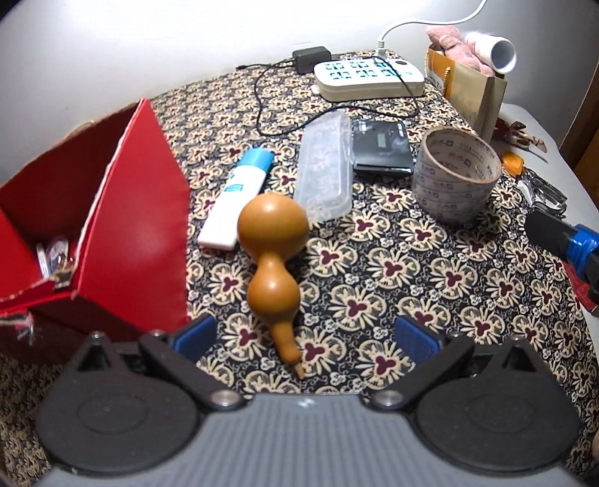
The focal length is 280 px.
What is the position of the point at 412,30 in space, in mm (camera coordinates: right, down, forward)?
(234, -495, 449)

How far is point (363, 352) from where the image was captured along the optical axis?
0.198 meters

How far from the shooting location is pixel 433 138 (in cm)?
24.6

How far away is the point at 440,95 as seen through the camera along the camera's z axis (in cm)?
38.2

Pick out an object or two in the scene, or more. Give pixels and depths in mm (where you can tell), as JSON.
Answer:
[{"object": "white-and-blue tube", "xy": [240, 195], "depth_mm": 260}, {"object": "brown gourd", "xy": [273, 244], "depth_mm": 205}, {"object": "open red box", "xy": [131, 225], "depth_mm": 159}, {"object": "clear plastic case", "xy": [326, 169]}, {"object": "patterned cloth", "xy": [412, 285], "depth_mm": 223}]

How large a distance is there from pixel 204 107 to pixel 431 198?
0.391m

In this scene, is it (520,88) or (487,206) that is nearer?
(487,206)

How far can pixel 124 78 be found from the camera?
0.416 meters

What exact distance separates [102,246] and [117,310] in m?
0.037

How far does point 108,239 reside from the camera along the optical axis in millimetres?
130

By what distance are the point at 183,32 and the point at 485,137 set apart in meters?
0.609

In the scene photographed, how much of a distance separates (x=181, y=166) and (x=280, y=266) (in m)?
0.232

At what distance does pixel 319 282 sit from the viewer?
0.231m

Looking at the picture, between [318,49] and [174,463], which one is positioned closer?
[174,463]

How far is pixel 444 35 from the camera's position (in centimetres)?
34.3

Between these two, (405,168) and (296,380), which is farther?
(405,168)

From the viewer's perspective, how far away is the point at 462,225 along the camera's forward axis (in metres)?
0.248

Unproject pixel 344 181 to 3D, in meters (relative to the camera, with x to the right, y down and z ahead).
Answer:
(0.031, -0.059, 0.236)
